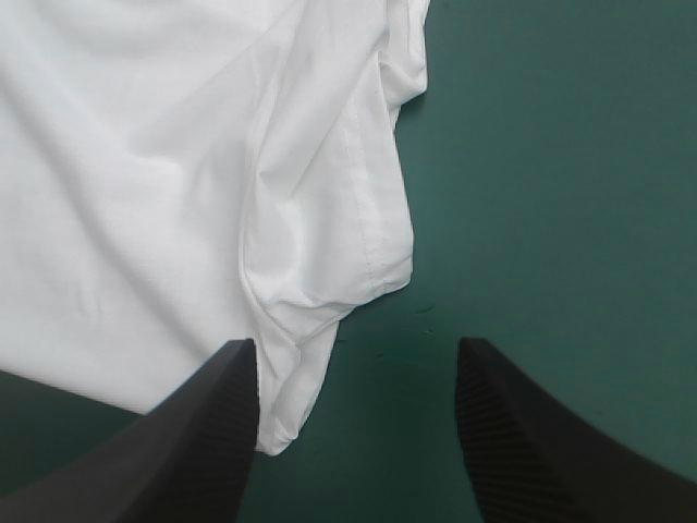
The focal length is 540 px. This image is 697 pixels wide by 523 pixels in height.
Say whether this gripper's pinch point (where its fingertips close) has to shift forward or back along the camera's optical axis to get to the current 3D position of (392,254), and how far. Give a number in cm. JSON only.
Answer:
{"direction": "forward", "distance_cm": 13.2}

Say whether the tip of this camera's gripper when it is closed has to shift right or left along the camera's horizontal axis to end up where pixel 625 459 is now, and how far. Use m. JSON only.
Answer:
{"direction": "right", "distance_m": 0.036}

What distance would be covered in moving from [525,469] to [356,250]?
0.586 ft

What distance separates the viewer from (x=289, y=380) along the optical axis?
254 millimetres

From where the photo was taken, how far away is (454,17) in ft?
0.919

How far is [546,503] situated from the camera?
0.072m

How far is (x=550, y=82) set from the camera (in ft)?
0.887

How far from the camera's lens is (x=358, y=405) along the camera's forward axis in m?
0.257

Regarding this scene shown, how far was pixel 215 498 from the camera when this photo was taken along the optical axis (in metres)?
0.091

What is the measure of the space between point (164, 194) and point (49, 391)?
0.114 m

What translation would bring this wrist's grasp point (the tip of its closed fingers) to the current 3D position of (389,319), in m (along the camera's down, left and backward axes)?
(0.009, -0.019, -0.140)

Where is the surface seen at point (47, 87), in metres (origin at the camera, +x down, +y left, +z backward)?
(-0.080, 0.161, -0.292)

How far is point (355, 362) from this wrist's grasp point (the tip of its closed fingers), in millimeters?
141

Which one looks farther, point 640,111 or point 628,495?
point 640,111

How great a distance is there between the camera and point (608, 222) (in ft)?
0.849

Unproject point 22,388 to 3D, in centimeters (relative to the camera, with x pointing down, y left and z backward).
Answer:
(7.7, 16.3, -27.3)

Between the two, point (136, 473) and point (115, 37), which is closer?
point (136, 473)

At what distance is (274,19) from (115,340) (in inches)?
7.15

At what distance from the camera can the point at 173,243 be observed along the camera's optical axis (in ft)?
0.889

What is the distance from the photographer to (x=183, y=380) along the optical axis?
0.857 feet

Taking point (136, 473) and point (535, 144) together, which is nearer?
point (136, 473)

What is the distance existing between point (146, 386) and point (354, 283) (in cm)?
11.3

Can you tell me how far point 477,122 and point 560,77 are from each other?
0.152 ft

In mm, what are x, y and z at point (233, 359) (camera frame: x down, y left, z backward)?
(24, 22, -106)

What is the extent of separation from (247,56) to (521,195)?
0.511ft
